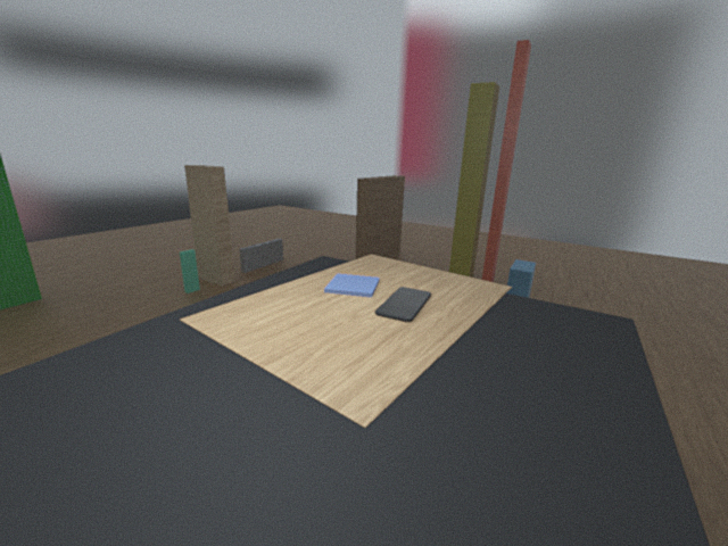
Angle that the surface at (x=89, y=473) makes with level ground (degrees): 0
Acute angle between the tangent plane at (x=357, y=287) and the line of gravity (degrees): 88
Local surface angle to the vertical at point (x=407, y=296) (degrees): 90
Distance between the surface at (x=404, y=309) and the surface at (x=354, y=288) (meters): 0.14
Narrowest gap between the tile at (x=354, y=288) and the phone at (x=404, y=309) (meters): 0.04
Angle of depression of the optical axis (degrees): 19
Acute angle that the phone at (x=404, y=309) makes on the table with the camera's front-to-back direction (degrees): 24
